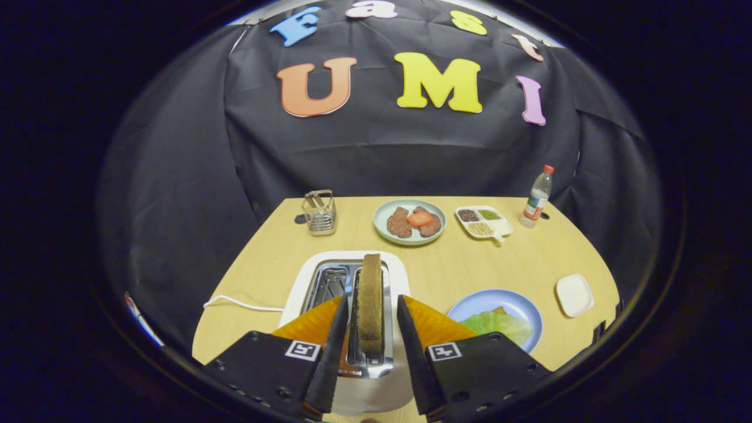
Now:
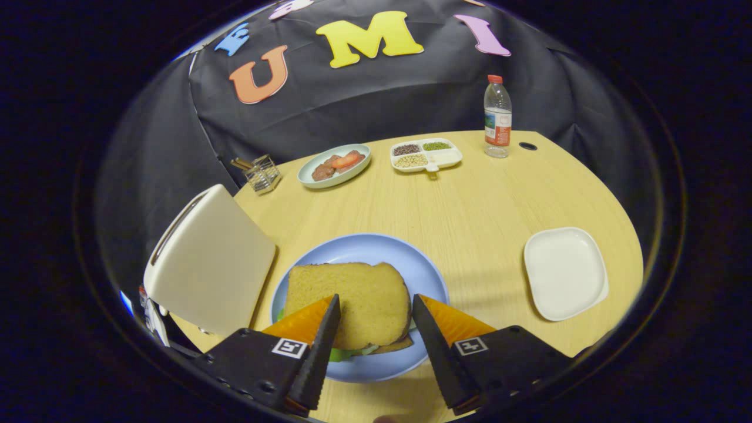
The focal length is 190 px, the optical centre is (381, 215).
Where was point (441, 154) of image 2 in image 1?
[497, 224]
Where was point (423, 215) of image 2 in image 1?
[503, 276]
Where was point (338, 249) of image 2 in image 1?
[465, 308]
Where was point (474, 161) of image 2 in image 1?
[515, 230]
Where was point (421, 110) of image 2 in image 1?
[463, 170]
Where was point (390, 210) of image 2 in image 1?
[481, 272]
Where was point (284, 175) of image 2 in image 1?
[339, 216]
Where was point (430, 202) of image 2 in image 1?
[503, 266]
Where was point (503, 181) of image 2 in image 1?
[536, 248]
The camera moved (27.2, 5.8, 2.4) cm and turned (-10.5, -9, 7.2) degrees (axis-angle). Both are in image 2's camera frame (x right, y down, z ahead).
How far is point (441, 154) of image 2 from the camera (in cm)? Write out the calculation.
Same point in image 1: (497, 224)
Lens distortion: too large to triangulate
Depth: about 39.6 cm
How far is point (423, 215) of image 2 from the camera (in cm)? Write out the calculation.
Same point in image 1: (503, 276)
Lens distortion: too large to triangulate
Depth: about 28.2 cm
